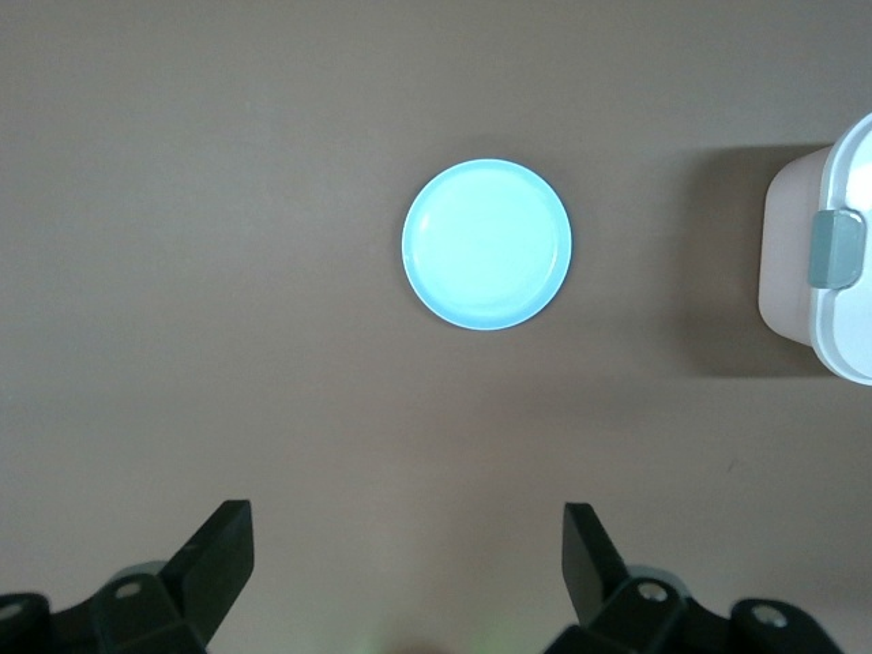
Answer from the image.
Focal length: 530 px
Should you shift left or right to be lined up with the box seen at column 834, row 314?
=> Right
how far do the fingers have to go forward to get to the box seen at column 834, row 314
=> 28 centimetres
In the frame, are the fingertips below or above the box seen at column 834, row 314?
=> Below
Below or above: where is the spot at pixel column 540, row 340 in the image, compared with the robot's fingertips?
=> Above
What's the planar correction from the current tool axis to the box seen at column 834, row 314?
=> Right by 34 centimetres, then up by 5 centimetres
